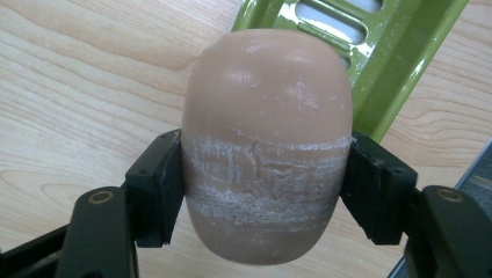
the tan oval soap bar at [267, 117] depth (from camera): 2.6 in
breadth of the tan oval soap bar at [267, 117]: 2.0 in
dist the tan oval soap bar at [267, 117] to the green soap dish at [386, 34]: 4.5 in
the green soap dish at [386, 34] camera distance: 5.4 in
